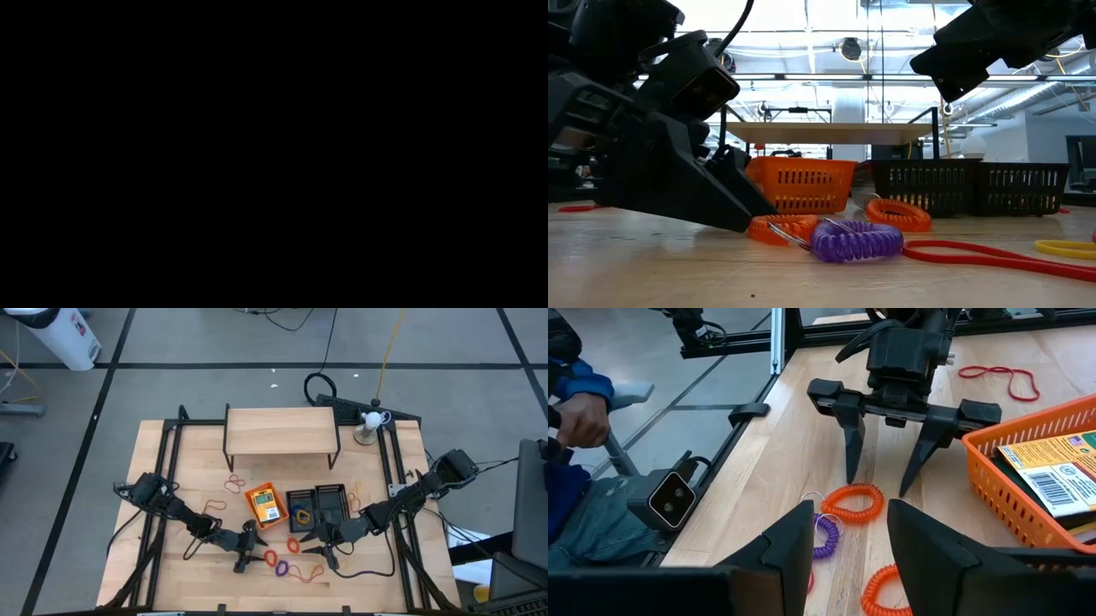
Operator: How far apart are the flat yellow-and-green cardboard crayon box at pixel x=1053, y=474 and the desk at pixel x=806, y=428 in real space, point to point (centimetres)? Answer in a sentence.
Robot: Between the flat yellow-and-green cardboard crayon box at pixel x=1053, y=474 and the desk at pixel x=806, y=428, the distance is 26.1 cm.
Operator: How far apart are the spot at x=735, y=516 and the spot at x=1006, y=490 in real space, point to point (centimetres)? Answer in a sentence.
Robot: Between the spot at x=735, y=516 and the spot at x=1006, y=490, the distance is 23.9 cm.
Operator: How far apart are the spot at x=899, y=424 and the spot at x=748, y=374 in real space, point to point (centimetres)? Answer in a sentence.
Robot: Between the spot at x=899, y=424 and the spot at x=748, y=374, the distance is 239.8 cm.
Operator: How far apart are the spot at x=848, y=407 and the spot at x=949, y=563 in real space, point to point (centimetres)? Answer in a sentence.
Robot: Between the spot at x=848, y=407 and the spot at x=949, y=563, the distance is 21.9 cm.
